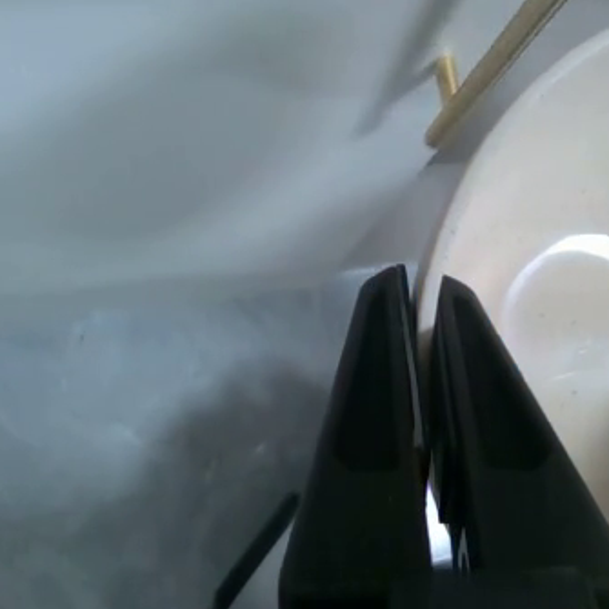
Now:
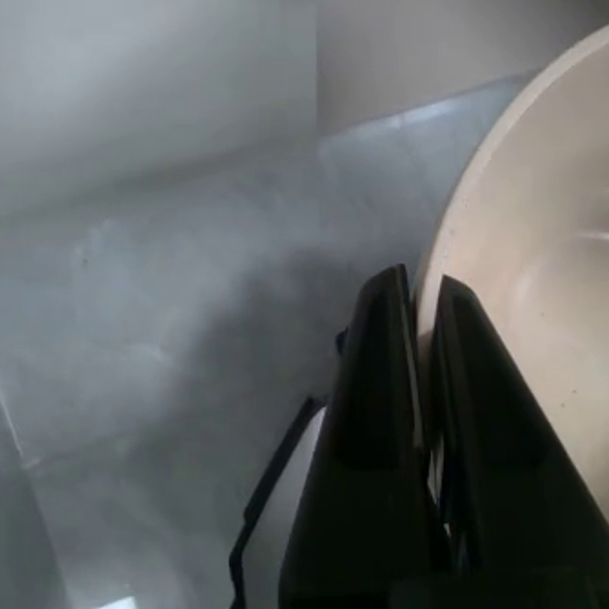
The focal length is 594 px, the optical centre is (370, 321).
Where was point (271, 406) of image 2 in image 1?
[226, 501]
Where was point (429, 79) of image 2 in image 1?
[417, 242]
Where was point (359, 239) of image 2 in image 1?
[332, 360]
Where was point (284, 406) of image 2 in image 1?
[238, 502]
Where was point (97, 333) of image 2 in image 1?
[76, 407]
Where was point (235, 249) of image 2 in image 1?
[223, 351]
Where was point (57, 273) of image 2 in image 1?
[52, 345]
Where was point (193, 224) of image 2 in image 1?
[190, 322]
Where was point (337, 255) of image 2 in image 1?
[311, 371]
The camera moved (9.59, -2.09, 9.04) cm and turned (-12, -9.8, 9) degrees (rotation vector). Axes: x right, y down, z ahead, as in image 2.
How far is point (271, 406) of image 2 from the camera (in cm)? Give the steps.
In image 1: (226, 501)
Lens distortion: small
With the camera's turn undone = (226, 501) rotated by (12, 9.8, -9) degrees = (352, 380)
Disparity in x = 352 - 271 = 81 px
Pixels from centre = 352 - 370 = -18 px
Depth = (focal length * move right - pixels from centre * move ahead) / disparity = (594 * 9.59 - (-18) * 9.04) / 81 = (5696.46 - (-162.72)) / 81 = 5859.18 / 81 = 72.3 cm
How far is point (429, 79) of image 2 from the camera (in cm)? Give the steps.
In image 1: (417, 242)
Lens distortion: small
With the camera's turn undone = (417, 242) rotated by (12, 9.8, -9) degrees = (503, 90)
Disparity in x = 503 - 429 = 74 px
Pixels from centre = 503 - 370 = 133 px
Depth = (focal length * move right - pixels from centre * move ahead) / disparity = (594 * 9.59 - 133 * 9.04) / 74 = (5696.46 - 1202.32) / 74 = 4494.14 / 74 = 60.7 cm
